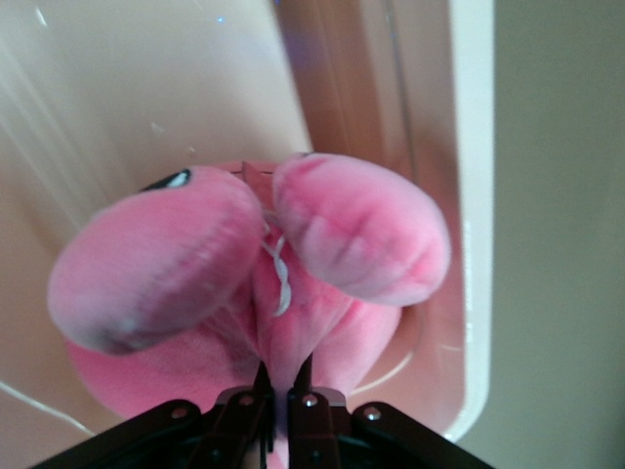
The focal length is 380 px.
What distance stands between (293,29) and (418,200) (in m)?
0.135

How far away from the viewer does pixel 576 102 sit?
0.269 meters

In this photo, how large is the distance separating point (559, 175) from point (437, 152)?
0.707ft

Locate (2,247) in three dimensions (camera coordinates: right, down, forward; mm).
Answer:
(-202, 8, 242)

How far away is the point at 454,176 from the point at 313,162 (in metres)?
0.052

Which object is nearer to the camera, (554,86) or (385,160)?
(385,160)

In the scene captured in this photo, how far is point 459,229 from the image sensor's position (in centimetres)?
14.3

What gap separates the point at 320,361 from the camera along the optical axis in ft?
0.488

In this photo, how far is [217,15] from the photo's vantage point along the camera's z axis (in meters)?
0.203

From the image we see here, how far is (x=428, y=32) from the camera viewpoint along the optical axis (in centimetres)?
12.8

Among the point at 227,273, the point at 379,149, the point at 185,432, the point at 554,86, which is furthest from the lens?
the point at 554,86

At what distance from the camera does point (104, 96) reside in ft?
0.698

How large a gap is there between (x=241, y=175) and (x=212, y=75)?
0.089 meters

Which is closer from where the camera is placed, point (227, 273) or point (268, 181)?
point (227, 273)

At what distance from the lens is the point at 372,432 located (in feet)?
0.337

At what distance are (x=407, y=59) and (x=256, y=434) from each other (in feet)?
0.492

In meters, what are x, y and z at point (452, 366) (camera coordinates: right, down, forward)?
(0.072, 0.069, 0.197)

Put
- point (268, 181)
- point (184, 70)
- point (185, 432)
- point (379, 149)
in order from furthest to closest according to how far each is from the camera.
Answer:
point (379, 149) > point (184, 70) > point (268, 181) > point (185, 432)

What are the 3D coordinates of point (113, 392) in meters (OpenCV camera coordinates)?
(-0.079, 0.061, 0.147)

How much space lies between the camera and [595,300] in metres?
0.396

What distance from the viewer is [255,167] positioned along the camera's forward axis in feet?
0.548

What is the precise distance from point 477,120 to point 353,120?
4.94 inches

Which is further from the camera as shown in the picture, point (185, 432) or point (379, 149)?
point (379, 149)
